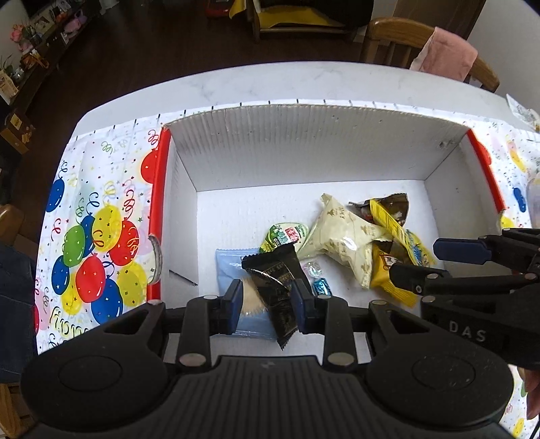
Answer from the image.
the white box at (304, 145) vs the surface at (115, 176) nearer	The white box at (304, 145)
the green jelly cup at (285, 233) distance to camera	233 mm
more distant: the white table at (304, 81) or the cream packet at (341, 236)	The white table
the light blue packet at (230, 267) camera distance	227 mm
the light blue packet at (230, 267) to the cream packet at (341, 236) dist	102 mm
